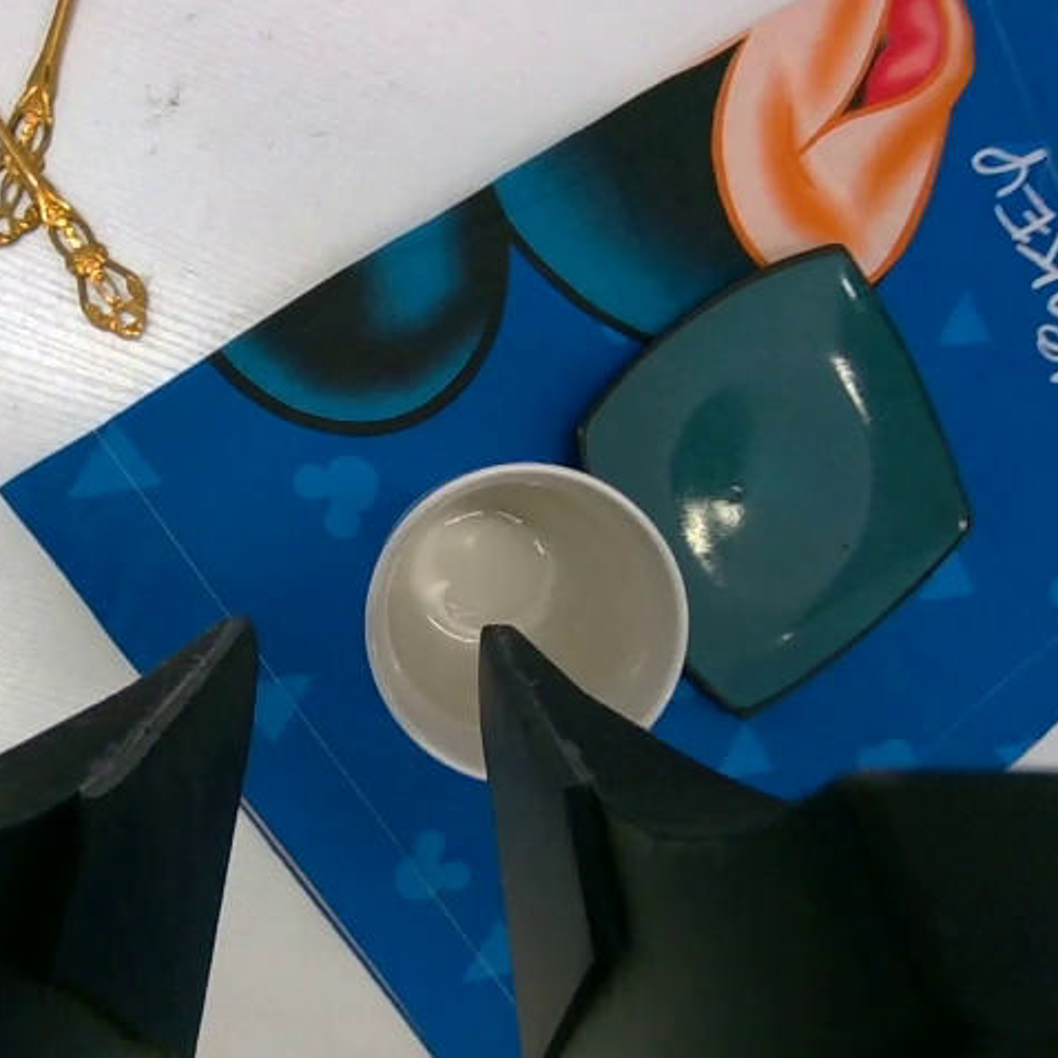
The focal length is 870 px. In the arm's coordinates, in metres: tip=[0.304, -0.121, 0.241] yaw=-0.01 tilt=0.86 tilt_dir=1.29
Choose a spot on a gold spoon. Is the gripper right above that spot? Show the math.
Gold spoon: pixel (111, 293)
Where the gripper would land: (229, 547)
Gap right in the image ≈ -0.046 m
Gap up in the image ≈ 0.101 m
Image right, in the arm's axes = (cos(yaw), sin(yaw)) = (cos(-0.01), sin(-0.01)) = (1.000, -0.010)
Image up, in the arm's axes = (-sin(yaw), cos(yaw)) = (0.010, 1.000)
Move = gap right × image right + gap up × image up = -0.046 × (1.000, -0.010) + 0.101 × (0.010, 1.000) = (-0.045, 0.101) m
Target = tip + move = (0.304, -0.121) + (-0.045, 0.101) = (0.259, -0.020) m
Distance to move = √((-0.045)² + 0.101²) = 0.111 m
Lined up (within 0.02 m)? 0.111 ≥ 0.02, so no
